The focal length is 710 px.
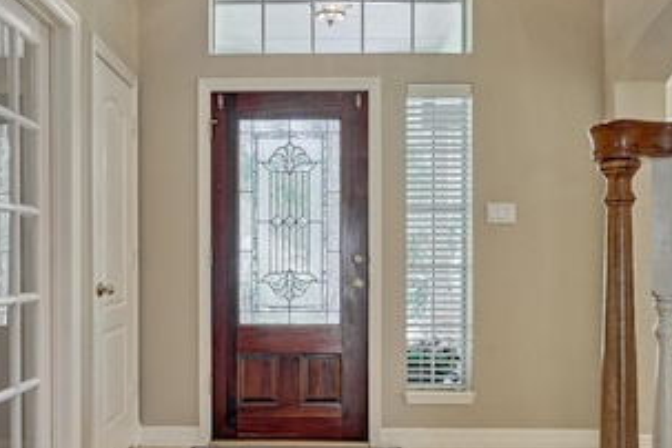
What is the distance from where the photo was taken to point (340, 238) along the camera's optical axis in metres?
4.02

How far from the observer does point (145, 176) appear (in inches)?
155

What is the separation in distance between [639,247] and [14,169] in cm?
312

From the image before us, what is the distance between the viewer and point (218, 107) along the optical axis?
158 inches

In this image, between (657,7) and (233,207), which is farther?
(233,207)

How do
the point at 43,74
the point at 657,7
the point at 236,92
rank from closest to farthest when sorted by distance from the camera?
the point at 43,74, the point at 657,7, the point at 236,92

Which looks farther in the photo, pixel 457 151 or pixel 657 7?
pixel 457 151

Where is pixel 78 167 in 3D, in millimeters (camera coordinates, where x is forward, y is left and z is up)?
(2891, 1061, 230)

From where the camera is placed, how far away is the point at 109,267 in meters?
3.32

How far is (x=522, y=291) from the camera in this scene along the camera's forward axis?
3976 millimetres

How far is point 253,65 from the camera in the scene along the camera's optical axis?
13.1 feet

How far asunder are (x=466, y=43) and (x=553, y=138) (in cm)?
72

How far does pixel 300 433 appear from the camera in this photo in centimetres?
397

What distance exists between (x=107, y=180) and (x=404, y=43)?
1.86 m

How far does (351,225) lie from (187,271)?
958 millimetres

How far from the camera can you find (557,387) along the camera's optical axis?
13.0 feet

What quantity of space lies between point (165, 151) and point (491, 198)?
72.1 inches

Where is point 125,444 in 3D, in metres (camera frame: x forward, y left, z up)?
(3.58, 1.10, -1.15)

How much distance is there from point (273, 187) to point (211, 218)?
392mm

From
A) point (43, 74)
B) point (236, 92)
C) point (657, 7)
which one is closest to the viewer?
point (43, 74)

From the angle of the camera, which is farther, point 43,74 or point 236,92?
point 236,92

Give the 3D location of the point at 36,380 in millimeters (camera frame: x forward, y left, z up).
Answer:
(2612, 1137, -593)

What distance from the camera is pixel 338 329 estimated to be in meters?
4.01
